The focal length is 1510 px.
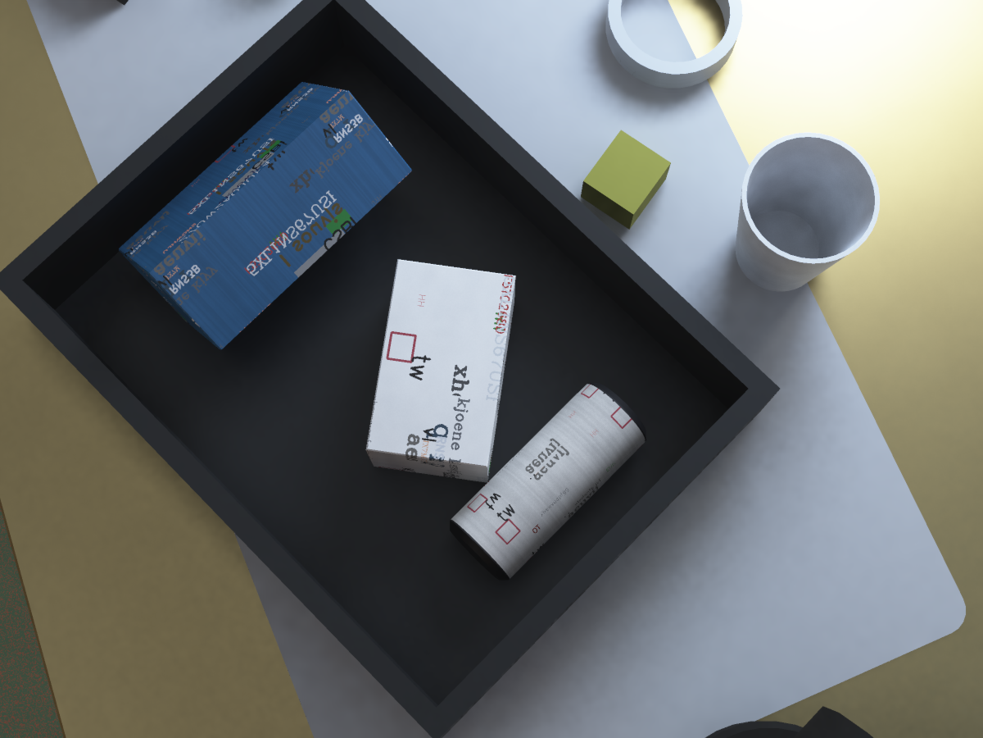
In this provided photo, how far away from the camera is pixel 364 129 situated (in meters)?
0.943

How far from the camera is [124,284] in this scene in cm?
102.5

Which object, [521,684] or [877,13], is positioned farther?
[877,13]

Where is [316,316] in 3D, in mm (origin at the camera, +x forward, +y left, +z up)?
(1020, 118, 36)

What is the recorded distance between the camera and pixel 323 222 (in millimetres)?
946

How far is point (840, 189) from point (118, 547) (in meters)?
0.525

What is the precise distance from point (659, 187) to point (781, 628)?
1.014 feet

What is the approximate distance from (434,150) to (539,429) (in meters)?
0.209

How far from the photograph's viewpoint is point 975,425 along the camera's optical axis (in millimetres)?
1005

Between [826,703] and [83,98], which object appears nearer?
[826,703]

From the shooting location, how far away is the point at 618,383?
1009 mm

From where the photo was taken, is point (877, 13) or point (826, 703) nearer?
point (826, 703)

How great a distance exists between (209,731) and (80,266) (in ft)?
1.035

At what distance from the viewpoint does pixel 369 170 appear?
951 millimetres

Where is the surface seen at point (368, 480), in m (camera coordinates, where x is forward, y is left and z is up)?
(0.995, 0.081, -0.073)

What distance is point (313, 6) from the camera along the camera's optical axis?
3.256ft

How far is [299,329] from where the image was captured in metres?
1.018

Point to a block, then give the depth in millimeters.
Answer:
(625,179), 1010 millimeters

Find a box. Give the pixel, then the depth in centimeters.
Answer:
(441, 371), 94.5 centimeters
